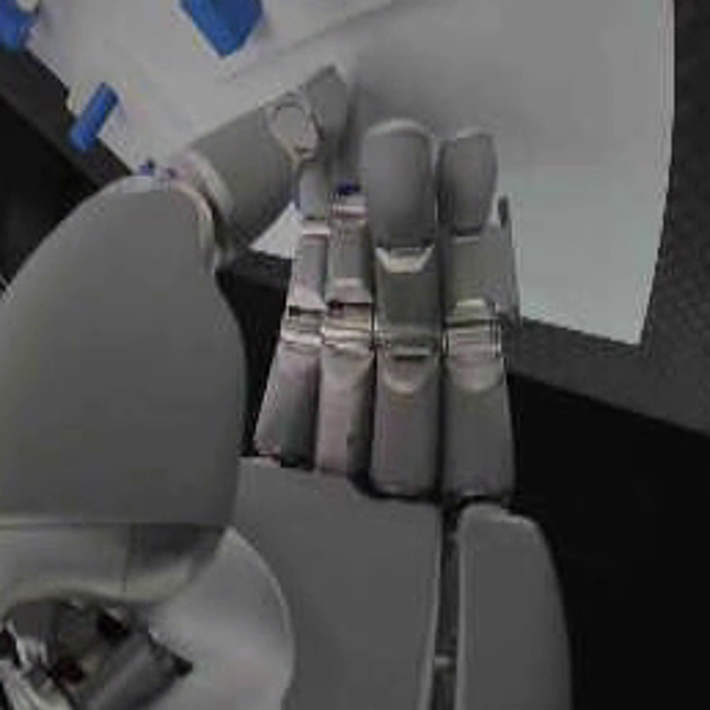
Q: camera to the surface at (557, 246) distance pls
A: 0.149 meters
Q: camera to the surface at (491, 45) distance pls
A: 0.089 meters
Q: camera to the surface at (295, 37) distance pls
A: 0.101 meters
Q: camera to the surface at (372, 45) distance pls
A: 0.103 meters
Q: camera to the surface at (571, 216) distance pls
A: 0.132 meters
